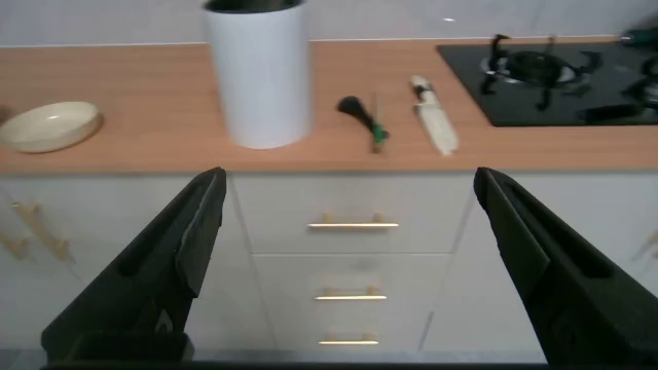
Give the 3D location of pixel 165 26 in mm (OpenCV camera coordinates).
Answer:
(-444, -432, 906)

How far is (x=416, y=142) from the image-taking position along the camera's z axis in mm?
522

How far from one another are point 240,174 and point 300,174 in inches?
3.62

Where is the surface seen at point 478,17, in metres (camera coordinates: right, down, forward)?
(0.387, -0.432, 0.861)

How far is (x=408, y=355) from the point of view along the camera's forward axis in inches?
36.50

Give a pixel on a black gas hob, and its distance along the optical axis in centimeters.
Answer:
(556, 76), 67.2 centimeters

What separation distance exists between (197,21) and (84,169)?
57.8 centimetres

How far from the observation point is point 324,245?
624 millimetres

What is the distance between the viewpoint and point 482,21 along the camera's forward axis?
866 mm

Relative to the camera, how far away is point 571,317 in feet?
0.25

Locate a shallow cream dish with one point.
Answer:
(50, 125)

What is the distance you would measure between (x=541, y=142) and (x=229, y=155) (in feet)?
1.59

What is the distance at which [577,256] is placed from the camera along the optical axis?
83 millimetres

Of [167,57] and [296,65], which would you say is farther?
[167,57]

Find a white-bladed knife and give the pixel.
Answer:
(434, 114)

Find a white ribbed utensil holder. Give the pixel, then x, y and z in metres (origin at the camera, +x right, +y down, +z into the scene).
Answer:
(260, 70), at (-0.088, -0.148, 0.433)

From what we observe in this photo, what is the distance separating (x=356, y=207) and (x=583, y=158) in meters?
0.35

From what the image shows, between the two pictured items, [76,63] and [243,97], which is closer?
[243,97]

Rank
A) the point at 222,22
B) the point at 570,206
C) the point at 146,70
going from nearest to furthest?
the point at 222,22
the point at 570,206
the point at 146,70

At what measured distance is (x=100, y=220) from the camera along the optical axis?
593 mm

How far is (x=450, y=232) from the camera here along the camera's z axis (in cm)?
59.7

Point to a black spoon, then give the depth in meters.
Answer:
[359, 114], 0.566 meters
